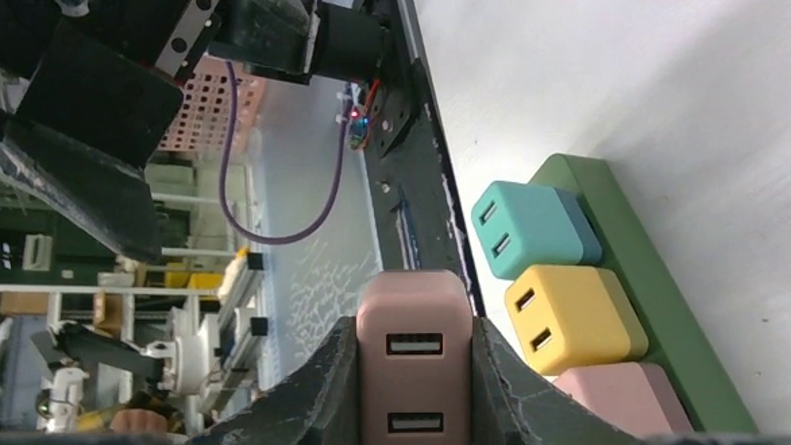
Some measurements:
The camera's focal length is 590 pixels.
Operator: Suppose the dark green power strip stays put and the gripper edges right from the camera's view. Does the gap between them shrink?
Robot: yes
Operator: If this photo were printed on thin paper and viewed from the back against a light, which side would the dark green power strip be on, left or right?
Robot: left
